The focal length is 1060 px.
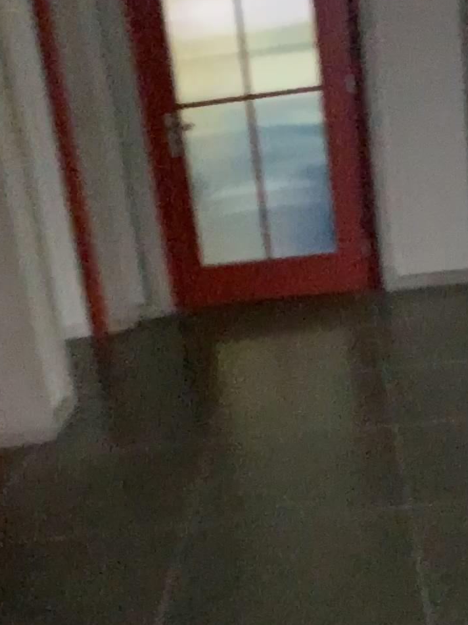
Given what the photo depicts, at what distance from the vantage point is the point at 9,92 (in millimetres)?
4262

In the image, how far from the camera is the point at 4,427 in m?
4.09

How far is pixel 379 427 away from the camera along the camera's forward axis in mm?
3761

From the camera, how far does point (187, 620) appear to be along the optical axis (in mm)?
2687

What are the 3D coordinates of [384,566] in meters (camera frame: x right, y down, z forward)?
(0.40, 0.68, 2.82)

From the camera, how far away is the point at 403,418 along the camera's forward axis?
3817mm

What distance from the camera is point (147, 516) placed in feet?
10.9

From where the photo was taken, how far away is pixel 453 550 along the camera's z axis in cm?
284

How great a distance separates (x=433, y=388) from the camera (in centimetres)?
407

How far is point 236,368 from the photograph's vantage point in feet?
15.2
